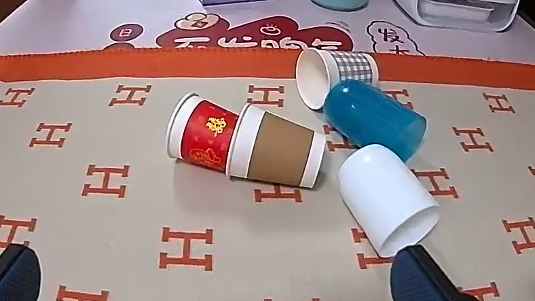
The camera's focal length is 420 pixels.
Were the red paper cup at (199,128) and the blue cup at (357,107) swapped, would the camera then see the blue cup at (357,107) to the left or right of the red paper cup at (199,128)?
Left.
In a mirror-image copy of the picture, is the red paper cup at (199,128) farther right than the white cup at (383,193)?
Yes.
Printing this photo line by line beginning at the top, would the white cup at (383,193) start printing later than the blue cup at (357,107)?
Yes.
